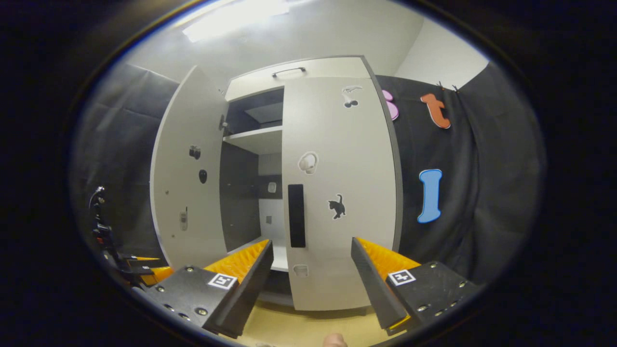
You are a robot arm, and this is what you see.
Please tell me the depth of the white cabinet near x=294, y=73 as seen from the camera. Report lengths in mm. 396 millimetres.
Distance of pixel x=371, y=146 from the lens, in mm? 326 millimetres.
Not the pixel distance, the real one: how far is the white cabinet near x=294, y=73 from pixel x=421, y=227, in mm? 968 millimetres.
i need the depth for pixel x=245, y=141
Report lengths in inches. 19.7 inches.
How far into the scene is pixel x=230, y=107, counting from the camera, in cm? 44.4 centimetres.
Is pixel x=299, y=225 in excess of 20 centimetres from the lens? Yes.
